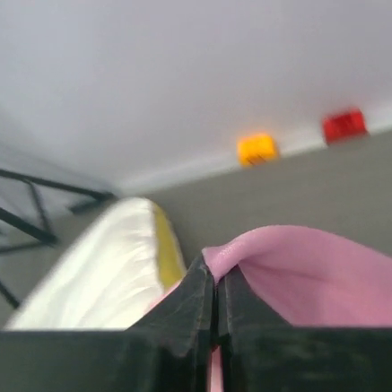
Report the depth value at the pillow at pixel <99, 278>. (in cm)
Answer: Looks like 56.6 cm.
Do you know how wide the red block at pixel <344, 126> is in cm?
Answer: Best guess: 4.3 cm.
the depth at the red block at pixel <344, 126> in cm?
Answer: Around 57.9 cm.
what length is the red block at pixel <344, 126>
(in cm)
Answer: Approximately 6.3 cm.
